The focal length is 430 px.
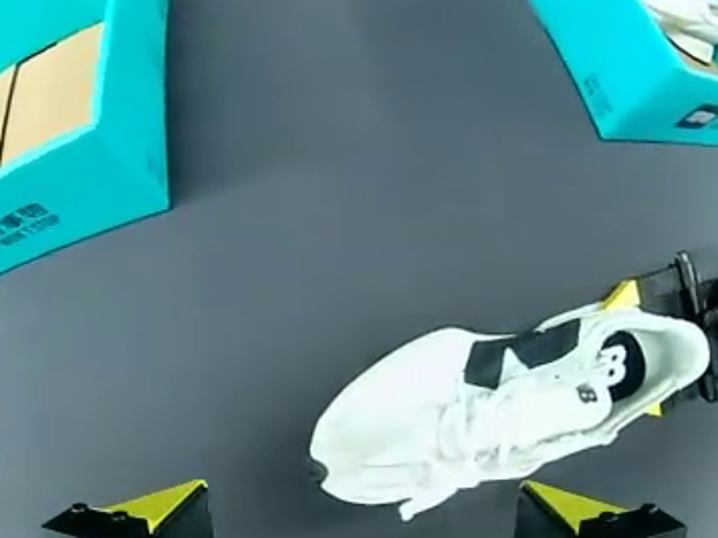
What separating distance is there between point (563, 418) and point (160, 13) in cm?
51.2

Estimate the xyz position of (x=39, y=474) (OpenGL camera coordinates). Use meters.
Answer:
(-0.303, -0.178, -0.280)

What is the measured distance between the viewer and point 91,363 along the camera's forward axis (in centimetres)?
30.7

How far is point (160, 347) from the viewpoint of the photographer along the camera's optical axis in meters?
0.314

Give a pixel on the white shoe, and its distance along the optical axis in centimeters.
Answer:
[499, 410], 23.4 centimeters

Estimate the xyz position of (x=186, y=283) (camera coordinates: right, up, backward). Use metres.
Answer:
(-0.140, -0.009, -0.327)

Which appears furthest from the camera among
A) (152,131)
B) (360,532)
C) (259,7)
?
(259,7)

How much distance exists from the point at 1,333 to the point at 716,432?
2.494 feet

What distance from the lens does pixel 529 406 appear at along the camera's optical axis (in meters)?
0.231

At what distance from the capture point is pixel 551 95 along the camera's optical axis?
391mm

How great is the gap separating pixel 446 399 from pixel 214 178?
25.8 centimetres

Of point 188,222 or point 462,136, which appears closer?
point 188,222

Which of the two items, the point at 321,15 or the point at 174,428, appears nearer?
the point at 174,428

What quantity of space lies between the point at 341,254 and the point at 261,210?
0.077 m

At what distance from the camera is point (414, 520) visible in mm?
294

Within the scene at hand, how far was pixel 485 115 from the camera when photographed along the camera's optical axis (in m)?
0.378

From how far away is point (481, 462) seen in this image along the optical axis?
0.226 meters

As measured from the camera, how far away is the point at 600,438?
0.231 meters
